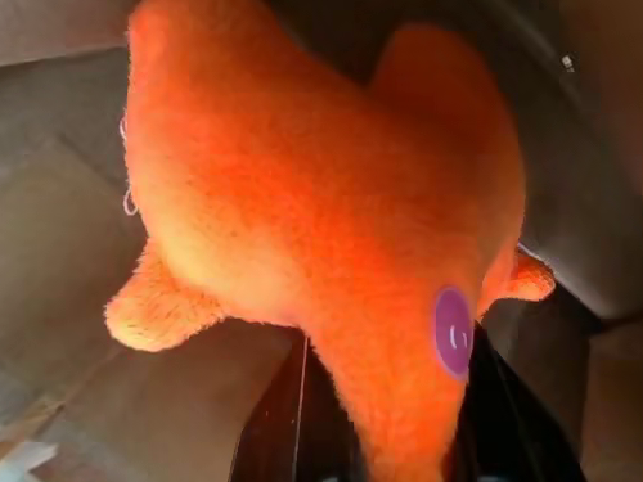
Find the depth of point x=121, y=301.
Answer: 3.9 inches
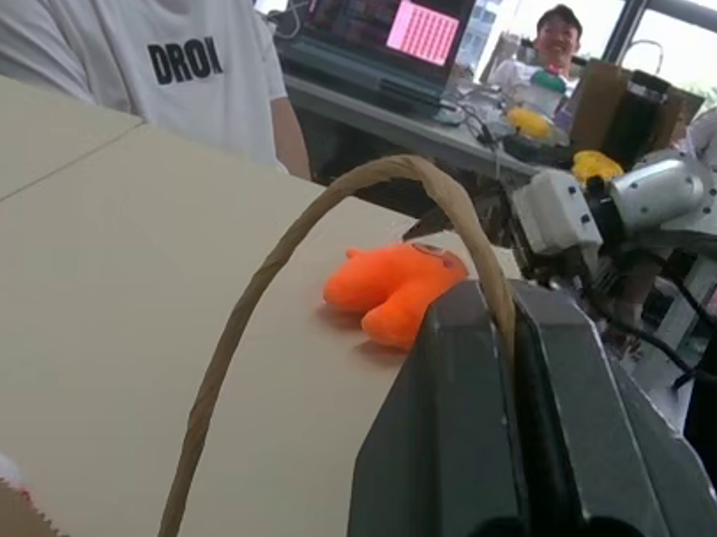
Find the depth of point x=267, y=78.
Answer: 41.4 inches
